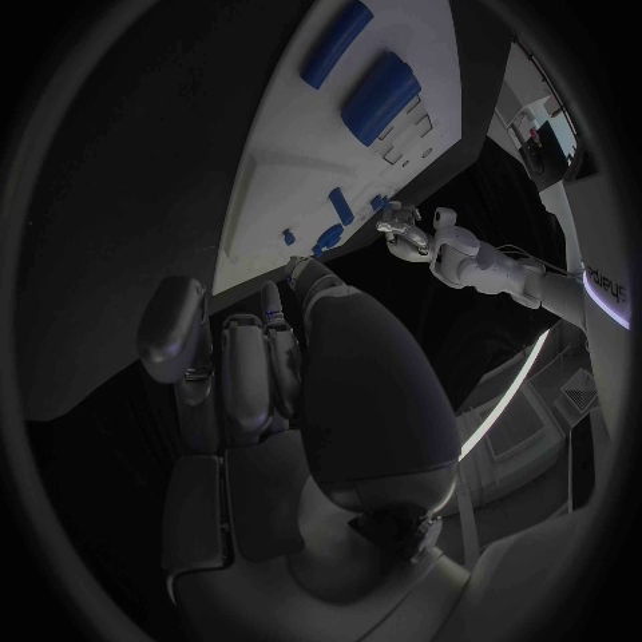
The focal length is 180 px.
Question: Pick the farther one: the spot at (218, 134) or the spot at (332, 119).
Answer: The spot at (332, 119)

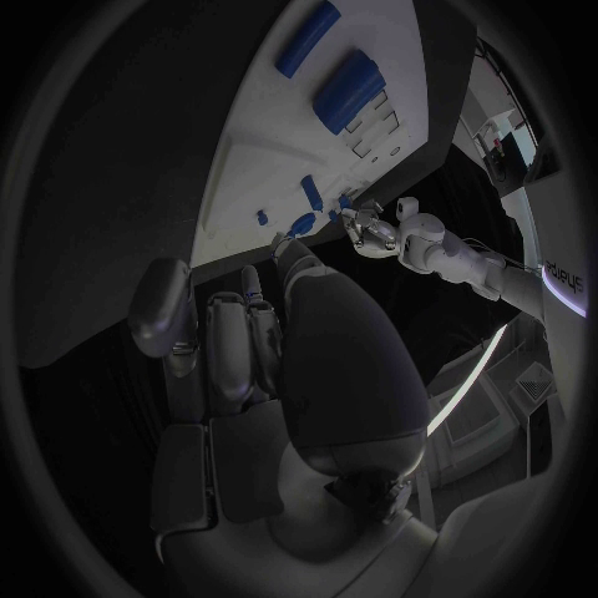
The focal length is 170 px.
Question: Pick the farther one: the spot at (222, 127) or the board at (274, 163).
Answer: The board at (274, 163)

